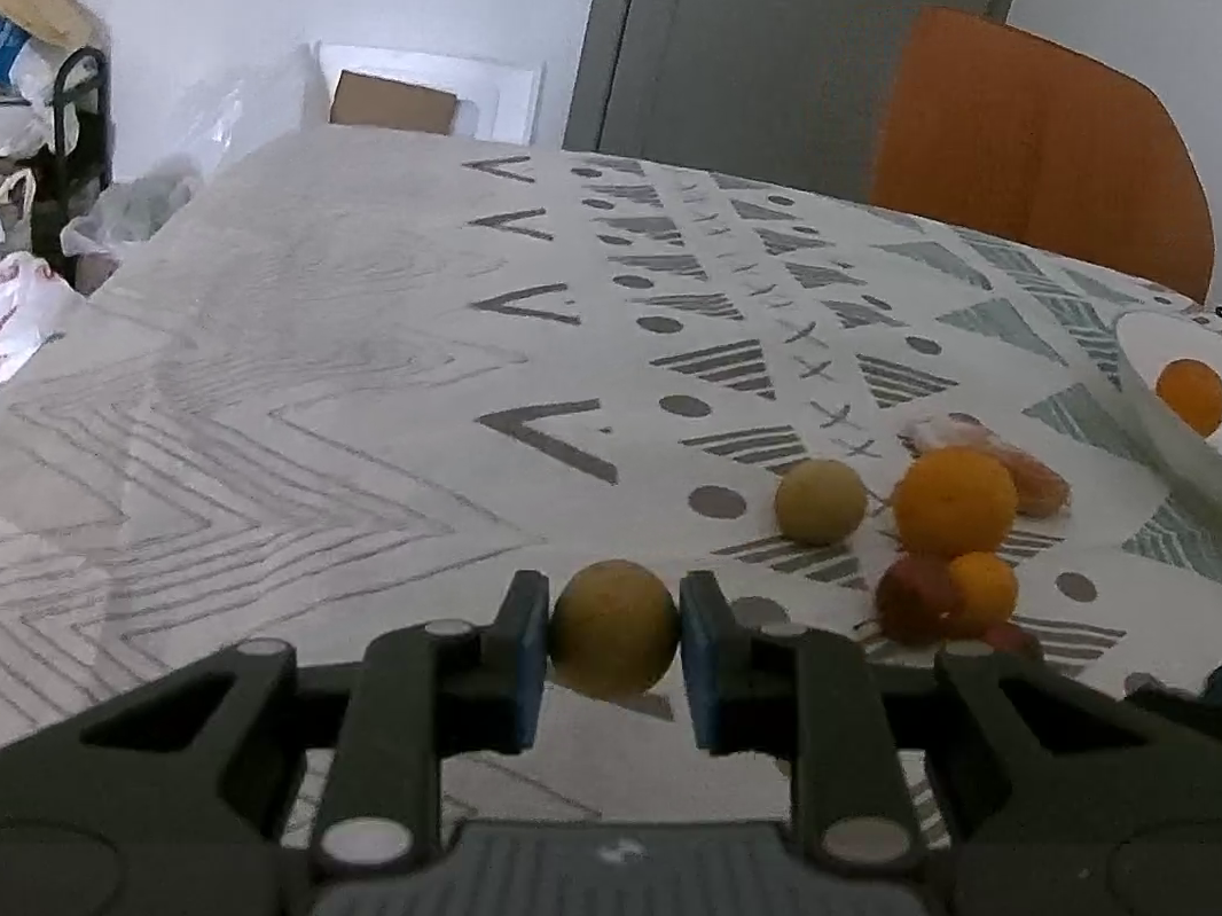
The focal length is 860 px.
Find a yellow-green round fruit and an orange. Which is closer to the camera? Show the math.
Yellow-green round fruit: at (611, 619), depth ≈ 13.0 cm
Orange: at (955, 501), depth ≈ 24.3 cm
Depths: 13.0 < 24.3
Closer: yellow-green round fruit
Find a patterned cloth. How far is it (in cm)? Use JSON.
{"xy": [400, 372], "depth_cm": 28.0}
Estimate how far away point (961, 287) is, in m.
0.464
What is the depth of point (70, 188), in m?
1.435
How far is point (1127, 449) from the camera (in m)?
0.347
